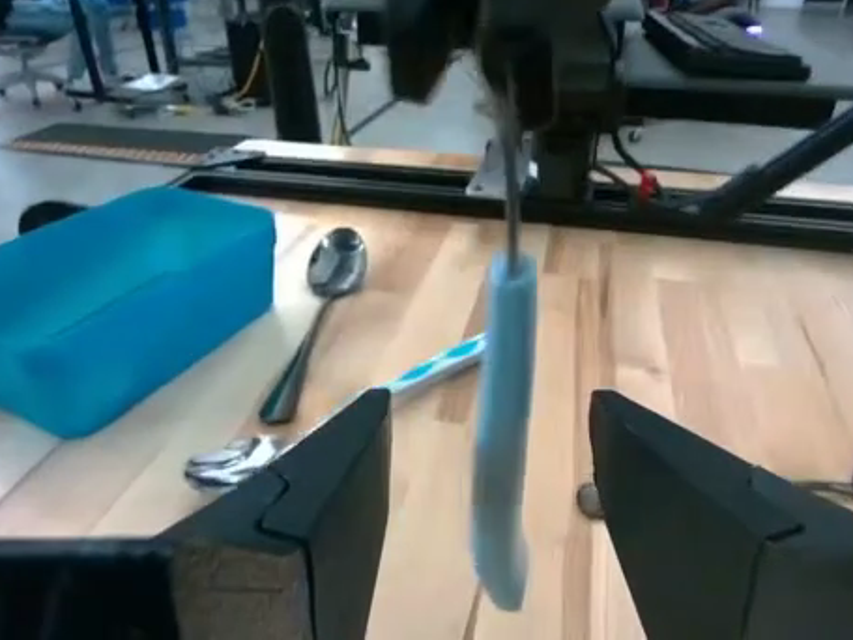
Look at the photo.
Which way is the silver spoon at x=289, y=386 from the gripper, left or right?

Left

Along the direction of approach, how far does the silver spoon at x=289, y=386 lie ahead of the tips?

About 0.221 metres

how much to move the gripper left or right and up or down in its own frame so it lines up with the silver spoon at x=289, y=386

0.098 metres left, 0.108 metres down

